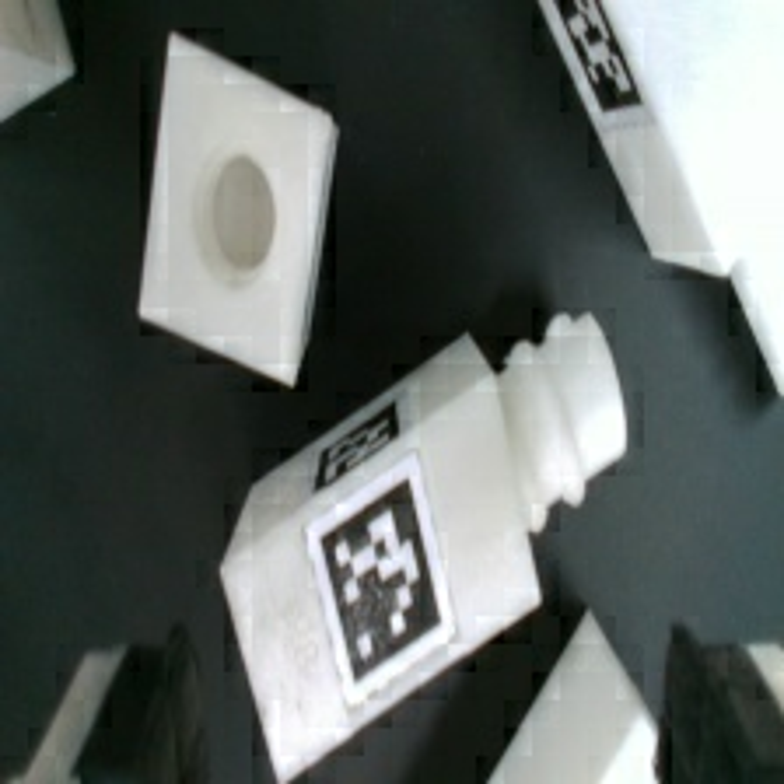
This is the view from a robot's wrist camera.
Exceeds 60 mm in width: the square tag at column 379, row 572?
nope
How wide does the white block at column 243, row 166 measure?
approx. 32 mm
Let me check the distance from the square tag at column 379, row 572 to the white block at column 243, row 166.
approx. 55 mm
